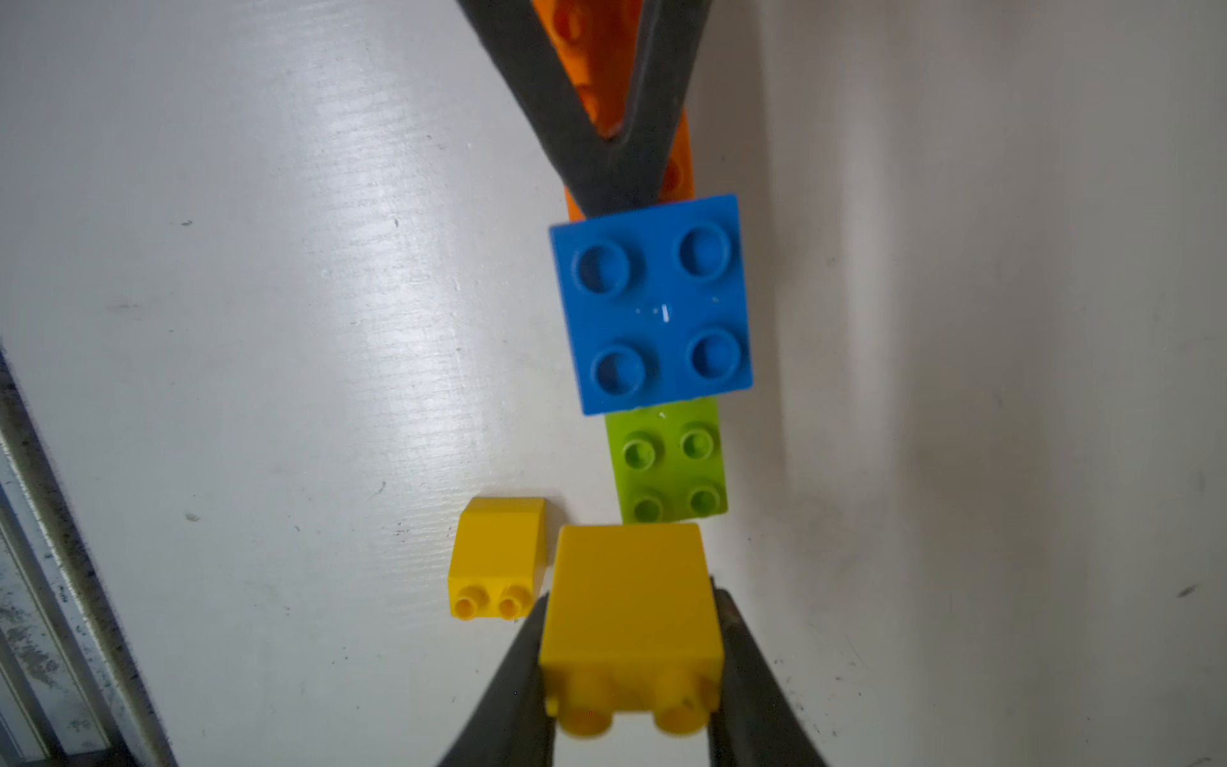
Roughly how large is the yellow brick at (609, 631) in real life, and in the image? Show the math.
Actual size ≈ 3.2 cm
Opposite edges: (544, 633), (720, 628)
Size in the image = √((720 − 544)² + (633 − 628)²) = 176 px
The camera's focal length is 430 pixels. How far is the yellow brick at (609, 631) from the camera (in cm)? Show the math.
Depth = focal length × actual size / size in the image = 430 × 3.2 / 176 = 7.8 cm
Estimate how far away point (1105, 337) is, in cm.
18.5
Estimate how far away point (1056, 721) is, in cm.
22.9
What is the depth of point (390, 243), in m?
0.164
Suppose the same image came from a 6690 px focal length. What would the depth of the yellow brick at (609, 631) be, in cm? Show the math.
Depth = focal length × actual size / size in the image = 6690 × 3.2 / 176 = 121.6 cm
